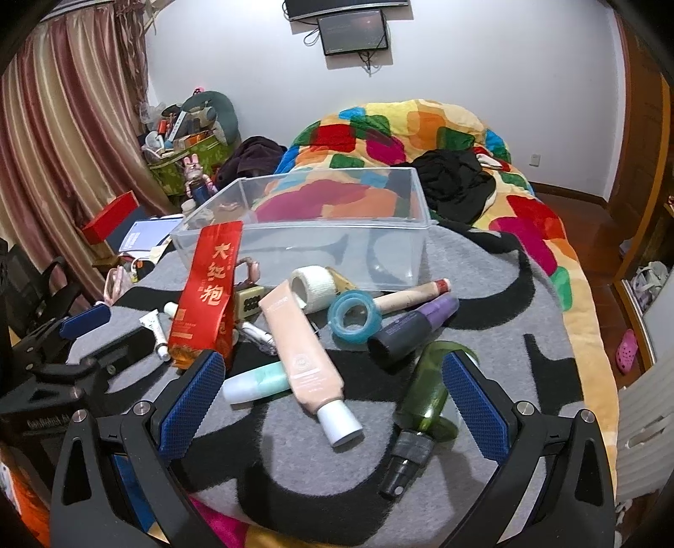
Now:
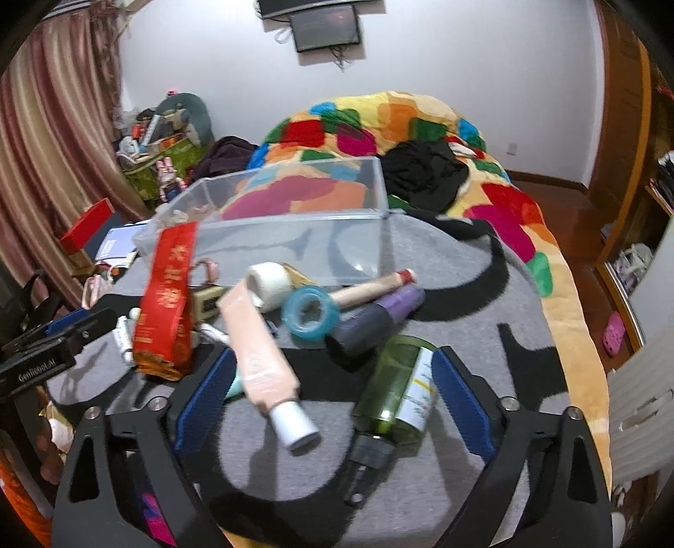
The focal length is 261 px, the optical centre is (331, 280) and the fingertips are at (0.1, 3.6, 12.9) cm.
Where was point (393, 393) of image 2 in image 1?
[435, 394]
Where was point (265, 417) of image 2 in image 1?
[311, 415]
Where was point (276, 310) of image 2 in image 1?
[320, 312]
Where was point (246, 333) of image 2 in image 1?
[291, 333]
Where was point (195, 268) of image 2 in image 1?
[236, 267]
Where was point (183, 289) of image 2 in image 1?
[225, 287]
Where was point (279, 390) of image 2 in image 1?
[326, 389]
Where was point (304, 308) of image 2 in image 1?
[347, 312]
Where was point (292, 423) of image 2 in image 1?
[339, 421]
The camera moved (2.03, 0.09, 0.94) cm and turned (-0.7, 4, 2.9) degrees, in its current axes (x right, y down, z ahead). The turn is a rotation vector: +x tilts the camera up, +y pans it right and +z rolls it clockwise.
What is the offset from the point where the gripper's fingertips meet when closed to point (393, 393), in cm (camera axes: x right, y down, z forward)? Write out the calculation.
Match in image 1: (435, 394)
Lens distortion: too large to triangulate
Estimated depth: about 11.5 cm
Right of the camera: about 3.0 cm
Down from the camera: about 5.5 cm
Offset = (right, down, depth) - fingertips = (3.0, 5.5, 11.5) - (0.1, 3.6, 12.9) = (2.9, 1.9, -1.4) cm
If I closed now, would that point be between the fingertips? maybe
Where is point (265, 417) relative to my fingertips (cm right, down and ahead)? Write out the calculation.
Match in image 1: (311, 415)
Lens distortion: too large to triangulate
Estimated depth: about 14.5 cm
Right of the camera: about -4.2 cm
Down from the camera: about 8.7 cm
Offset = (right, down, depth) - fingertips = (-4.2, 8.7, 14.5) - (0.1, 3.6, 12.9) = (-4.3, 5.1, 1.6) cm
If I closed now, would that point be between the fingertips? no
